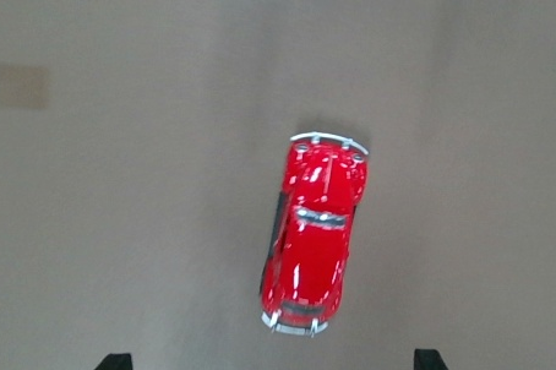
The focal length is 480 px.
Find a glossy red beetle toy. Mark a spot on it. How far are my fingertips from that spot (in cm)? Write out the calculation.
Where the fingertips would meet: pixel (276, 361), depth ~ 16.4 cm
Glossy red beetle toy: pixel (325, 175), depth ~ 24.7 cm
Ahead = object depth - fingertip depth = 24.7 - 16.4 = 8.3 cm
Right of the fingertips ~ 2.0 cm
Down from the fingertips ~ -6.5 cm
Distance = sqrt(ahead**2 + right**2 + down**2) = sqrt(8.3**2 + 2.0**2 + (-6.5)**2) = 10.7 cm
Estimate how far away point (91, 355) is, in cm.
27.8
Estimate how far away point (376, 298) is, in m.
0.29
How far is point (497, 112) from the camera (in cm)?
27.3
